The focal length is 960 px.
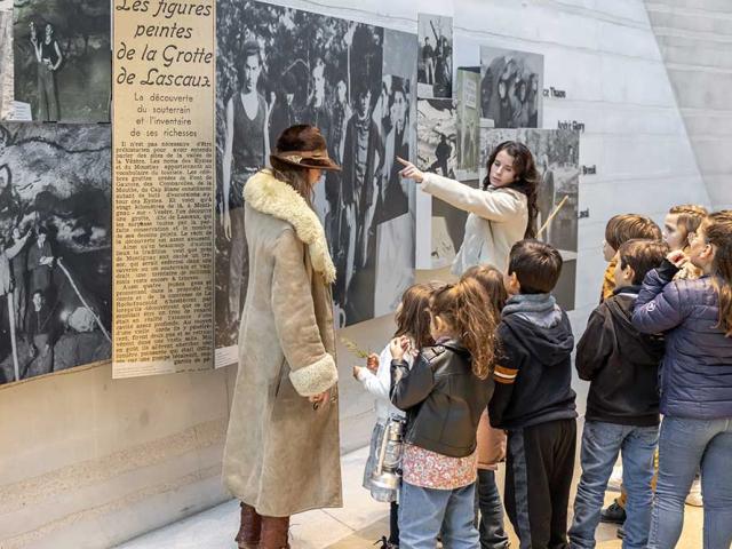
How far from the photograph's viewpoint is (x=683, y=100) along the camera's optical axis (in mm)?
8641

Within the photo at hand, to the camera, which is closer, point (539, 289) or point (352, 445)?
point (539, 289)

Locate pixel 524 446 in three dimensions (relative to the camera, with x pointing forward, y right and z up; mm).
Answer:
(3783, 626, -680)

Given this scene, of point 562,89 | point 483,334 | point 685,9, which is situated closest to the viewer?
point 483,334

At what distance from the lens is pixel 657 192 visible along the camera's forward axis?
844 cm

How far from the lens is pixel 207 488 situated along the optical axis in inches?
180

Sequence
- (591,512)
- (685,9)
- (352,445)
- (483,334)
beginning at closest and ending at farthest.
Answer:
(483,334) < (591,512) < (352,445) < (685,9)

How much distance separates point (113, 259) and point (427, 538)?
1.62m

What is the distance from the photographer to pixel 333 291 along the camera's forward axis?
16.1 ft

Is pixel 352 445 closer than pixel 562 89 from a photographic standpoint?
Yes

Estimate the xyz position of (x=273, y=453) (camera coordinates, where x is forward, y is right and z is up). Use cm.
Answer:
(377, -36, -70)

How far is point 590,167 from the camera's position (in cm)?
746

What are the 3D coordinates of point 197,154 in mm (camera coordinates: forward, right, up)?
(3965, -698, 495)

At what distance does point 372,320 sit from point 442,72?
1.49 metres

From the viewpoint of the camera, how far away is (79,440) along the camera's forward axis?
12.8ft

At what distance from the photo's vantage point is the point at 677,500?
3.84 m

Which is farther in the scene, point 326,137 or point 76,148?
point 326,137

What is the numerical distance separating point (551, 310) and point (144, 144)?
175 cm

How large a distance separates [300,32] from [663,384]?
2.26m

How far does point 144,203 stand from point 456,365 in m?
1.41

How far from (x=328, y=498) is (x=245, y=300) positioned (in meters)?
0.92

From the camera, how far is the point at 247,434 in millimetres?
3896

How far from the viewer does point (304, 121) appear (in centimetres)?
455
